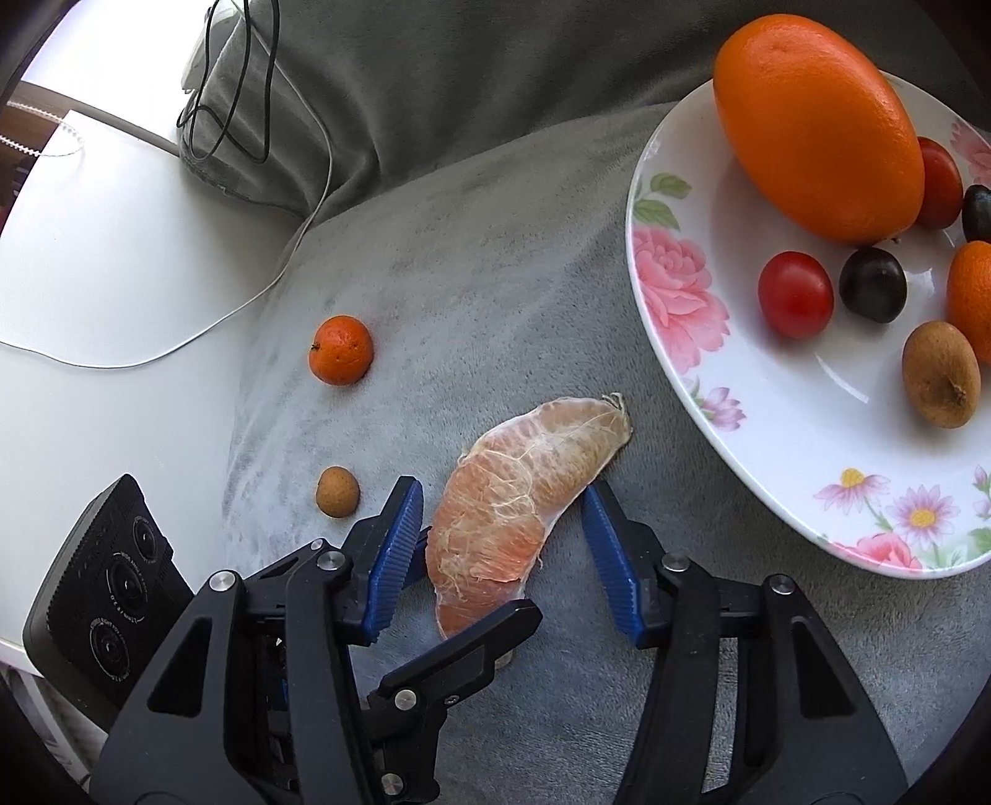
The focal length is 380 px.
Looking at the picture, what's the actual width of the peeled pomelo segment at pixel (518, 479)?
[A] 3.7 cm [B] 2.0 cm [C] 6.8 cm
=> A
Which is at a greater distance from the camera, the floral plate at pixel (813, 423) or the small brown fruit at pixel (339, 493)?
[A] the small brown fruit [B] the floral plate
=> A
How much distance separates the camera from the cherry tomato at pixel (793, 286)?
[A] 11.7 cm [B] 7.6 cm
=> B
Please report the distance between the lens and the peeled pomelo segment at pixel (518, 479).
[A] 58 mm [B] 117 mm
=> B
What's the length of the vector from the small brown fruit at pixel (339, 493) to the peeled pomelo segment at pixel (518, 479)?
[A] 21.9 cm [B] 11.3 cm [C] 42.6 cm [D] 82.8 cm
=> B
